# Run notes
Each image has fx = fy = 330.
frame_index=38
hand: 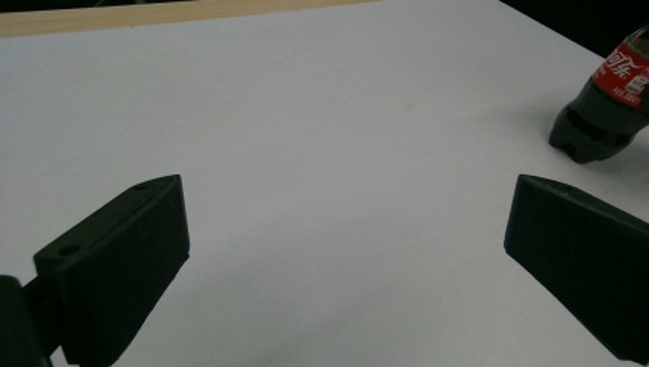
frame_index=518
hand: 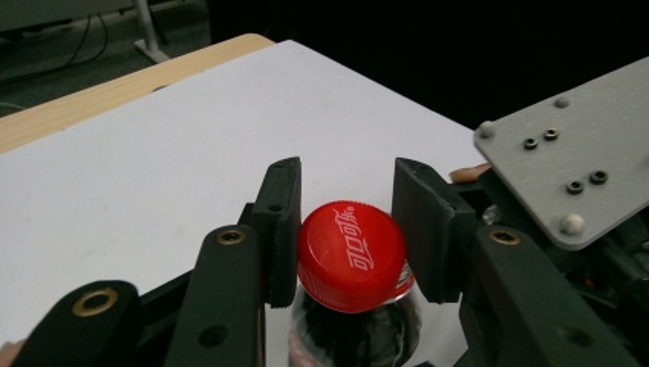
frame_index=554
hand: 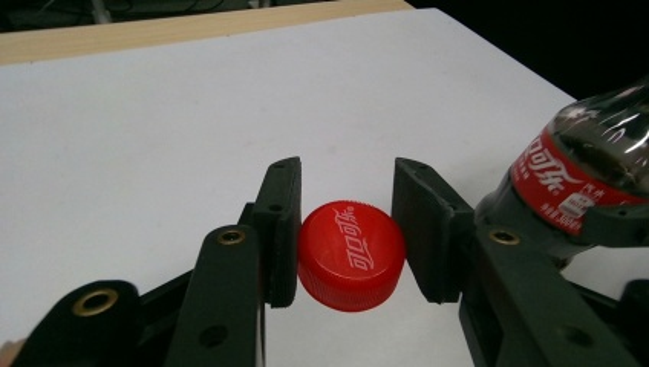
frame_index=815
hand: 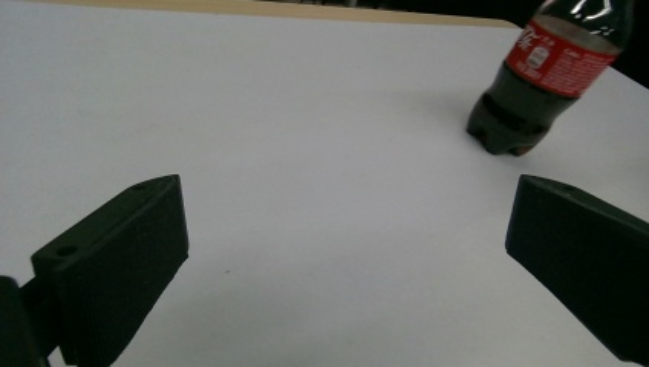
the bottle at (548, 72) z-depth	24 centimetres
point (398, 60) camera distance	35 centimetres
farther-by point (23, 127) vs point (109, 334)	12 centimetres
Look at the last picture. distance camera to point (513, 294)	19 centimetres
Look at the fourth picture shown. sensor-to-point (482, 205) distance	23 centimetres
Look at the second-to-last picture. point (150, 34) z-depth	38 centimetres
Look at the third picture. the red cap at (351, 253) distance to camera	8 centimetres
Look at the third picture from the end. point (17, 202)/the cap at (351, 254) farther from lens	point (17, 202)
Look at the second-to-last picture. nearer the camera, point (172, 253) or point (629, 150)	point (629, 150)
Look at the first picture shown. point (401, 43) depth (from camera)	40 centimetres
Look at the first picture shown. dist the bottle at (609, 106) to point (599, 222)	28 centimetres
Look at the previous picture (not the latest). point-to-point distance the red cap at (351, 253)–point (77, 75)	35 centimetres
